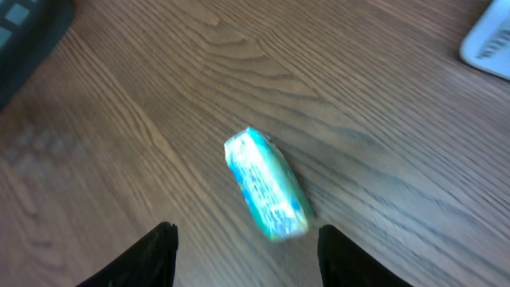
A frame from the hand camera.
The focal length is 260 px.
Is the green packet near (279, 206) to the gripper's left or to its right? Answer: right
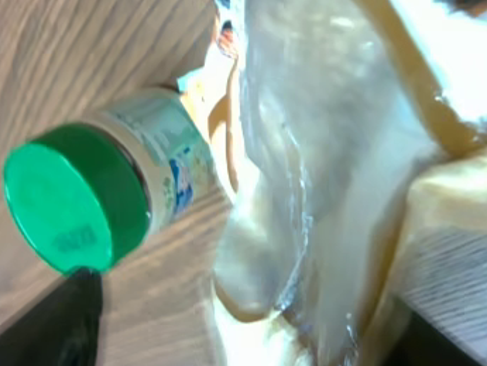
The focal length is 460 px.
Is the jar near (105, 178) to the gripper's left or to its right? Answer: left
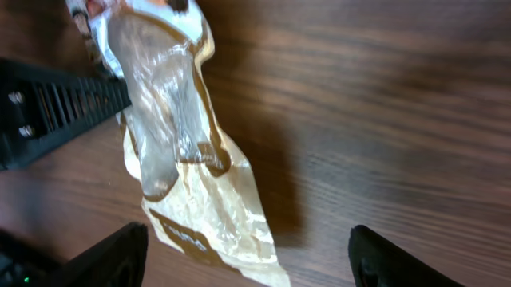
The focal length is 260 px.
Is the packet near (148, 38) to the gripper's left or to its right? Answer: left
